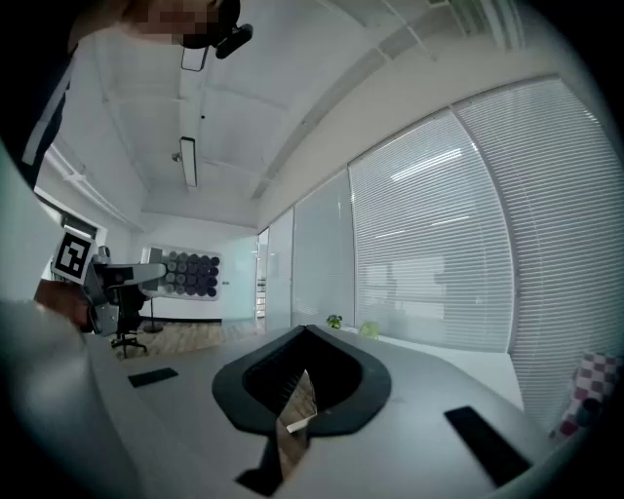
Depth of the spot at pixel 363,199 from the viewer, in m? 1.166 meters, roughly.
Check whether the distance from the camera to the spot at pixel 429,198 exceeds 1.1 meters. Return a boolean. False
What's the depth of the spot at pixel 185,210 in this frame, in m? It's about 2.557 meters away.
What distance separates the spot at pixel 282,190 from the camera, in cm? I'd say 249.2 centimeters.
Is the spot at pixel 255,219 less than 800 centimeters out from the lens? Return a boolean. True
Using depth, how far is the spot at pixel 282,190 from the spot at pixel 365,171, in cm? 171.0 centimeters
